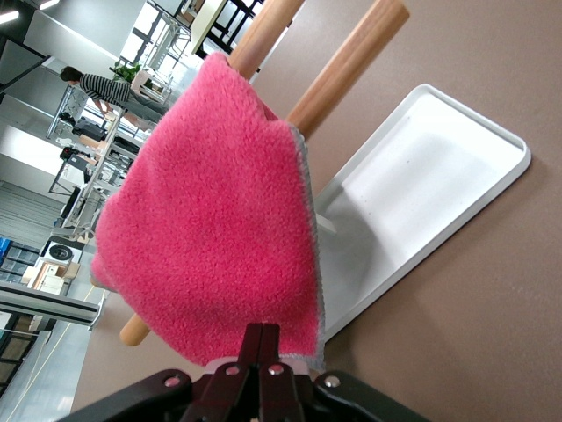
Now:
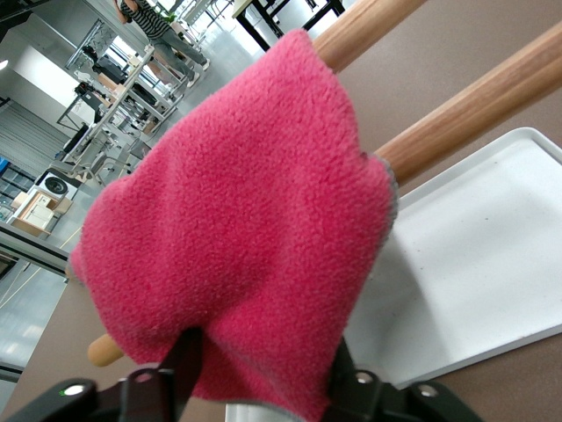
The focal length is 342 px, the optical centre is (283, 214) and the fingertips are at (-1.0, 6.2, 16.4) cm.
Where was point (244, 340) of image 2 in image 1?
[238, 279]
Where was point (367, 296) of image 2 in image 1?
[334, 248]
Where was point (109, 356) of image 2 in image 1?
[138, 333]
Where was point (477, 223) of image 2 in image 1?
[402, 167]
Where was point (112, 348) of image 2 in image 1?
[139, 324]
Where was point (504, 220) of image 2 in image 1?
[419, 158]
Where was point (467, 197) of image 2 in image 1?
[393, 149]
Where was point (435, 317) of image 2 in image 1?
[383, 245]
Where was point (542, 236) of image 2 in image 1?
[444, 162]
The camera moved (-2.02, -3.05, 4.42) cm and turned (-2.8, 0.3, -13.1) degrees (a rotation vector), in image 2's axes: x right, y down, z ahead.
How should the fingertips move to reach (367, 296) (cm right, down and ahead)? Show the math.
Match in image 1: (334, 248)
Lens distortion: small
With the camera's turn undone = (334, 248) rotated by (2.8, -0.3, 13.1) degrees = (325, 242)
Shift in y = 242 − 296 = -54 px
Pixels from centre = 242 − 214 = 28 px
Depth = (focal length × move down − pixels from centre × move ahead) ÷ shift = (342 × (-3.05) − 28 × 4.42) ÷ (-54) = (-1043.1 − 123.76) ÷ (-54) = -1166.86 ÷ (-54) = 21.6 cm
Right of the camera = (x − centre x) × depth ÷ focal length = (367 − 283) × 21.6 ÷ 342 = 5.3 cm
Down from the camera = (y − centre y) × depth ÷ focal length = (296 − 214) × 21.6 ÷ 342 = 5.2 cm
From the fingertips = (right, down, depth) − fingertips = (5.3, 5.2, 21.6) − (-1.0, 6.2, 16.4) = (6.3, -1.0, 5.2) cm
Between the fingers? no
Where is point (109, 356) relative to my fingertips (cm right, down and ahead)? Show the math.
Match in image 1: (138, 333)
Lens distortion: small
With the camera's turn undone = (138, 333) rotated by (2.8, -0.3, 13.1) degrees = (117, 279)
Shift in y = 279 − 356 = -77 px
Pixels from centre = 279 − 214 = 65 px
Depth = (focal length × move down − pixels from centre × move ahead) ÷ shift = (342 × (-3.05) − 65 × 4.42) ÷ (-77) = (-1043.1 − 287.3) ÷ (-77) = -1330.4 ÷ (-77) = 17.3 cm
Right of the camera ≈ -8.9 cm
Down from the camera ≈ 7.3 cm
From the fingertips = (right, down, depth) − fingertips = (-8.9, 7.3, 17.3) − (-1.0, 6.2, 16.4) = (-7.9, 1.1, 0.9) cm
Between the fingers? no
